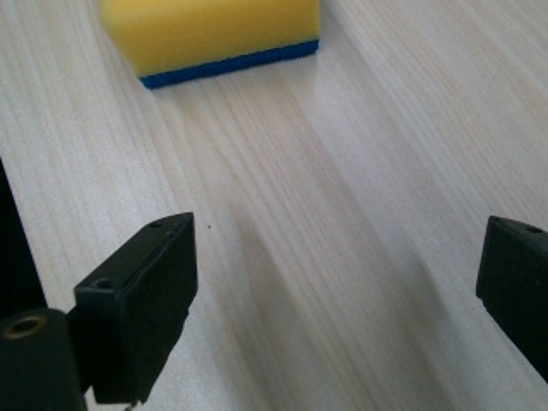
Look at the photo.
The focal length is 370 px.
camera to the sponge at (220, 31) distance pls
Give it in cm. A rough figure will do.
12 centimetres.
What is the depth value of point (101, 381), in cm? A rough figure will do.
6 centimetres.
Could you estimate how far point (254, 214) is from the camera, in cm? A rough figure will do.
13 centimetres.
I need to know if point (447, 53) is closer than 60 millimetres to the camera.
No.
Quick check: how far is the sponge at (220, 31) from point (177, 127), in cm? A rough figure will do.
4 centimetres.
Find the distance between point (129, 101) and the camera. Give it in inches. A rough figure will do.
6 inches.
